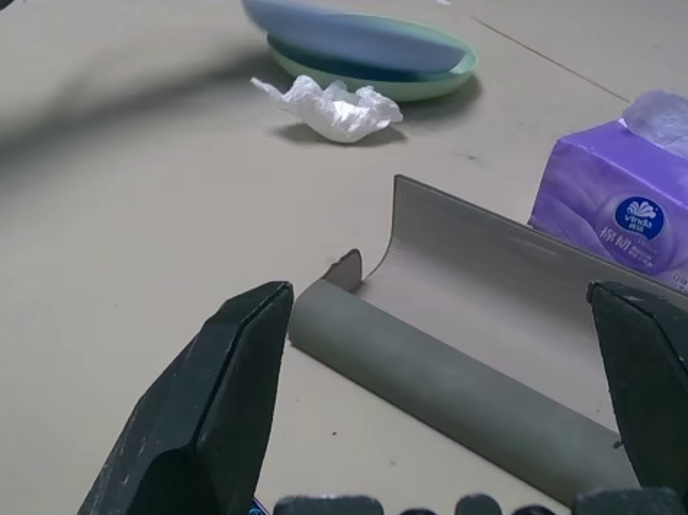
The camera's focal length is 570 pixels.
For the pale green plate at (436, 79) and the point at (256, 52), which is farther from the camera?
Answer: The point at (256, 52).
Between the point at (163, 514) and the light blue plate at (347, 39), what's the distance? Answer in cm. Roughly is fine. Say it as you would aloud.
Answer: Forty-one centimetres.
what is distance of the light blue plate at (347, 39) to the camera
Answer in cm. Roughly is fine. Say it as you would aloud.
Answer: Forty-four centimetres.
